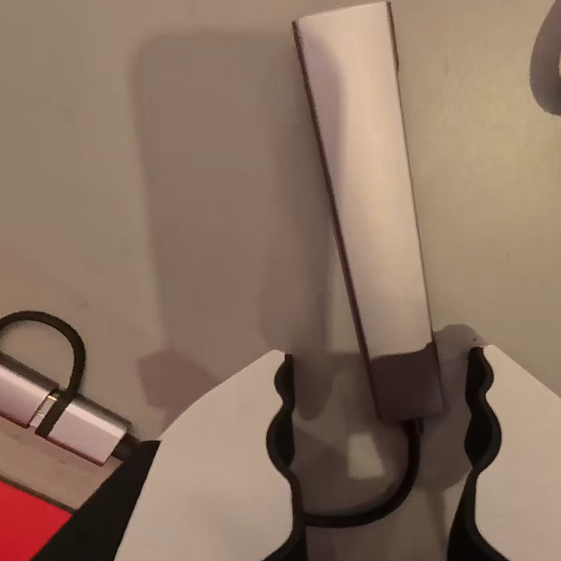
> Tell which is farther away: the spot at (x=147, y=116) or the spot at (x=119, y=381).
That would be the spot at (x=119, y=381).
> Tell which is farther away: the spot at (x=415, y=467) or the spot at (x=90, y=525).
That would be the spot at (x=415, y=467).
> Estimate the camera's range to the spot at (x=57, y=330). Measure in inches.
Close to 6.3 inches.
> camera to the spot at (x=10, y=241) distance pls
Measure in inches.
The camera is 6.1 inches from the spot at (x=10, y=241).
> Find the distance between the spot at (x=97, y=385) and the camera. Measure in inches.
The spot at (x=97, y=385) sits about 6.4 inches away.
